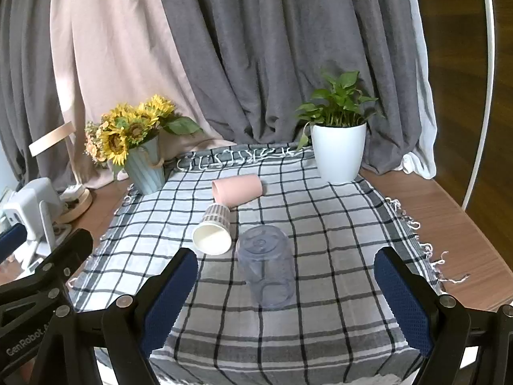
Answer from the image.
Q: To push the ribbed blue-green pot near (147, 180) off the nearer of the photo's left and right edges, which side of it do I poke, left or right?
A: Right
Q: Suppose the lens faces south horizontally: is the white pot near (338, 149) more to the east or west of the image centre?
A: West
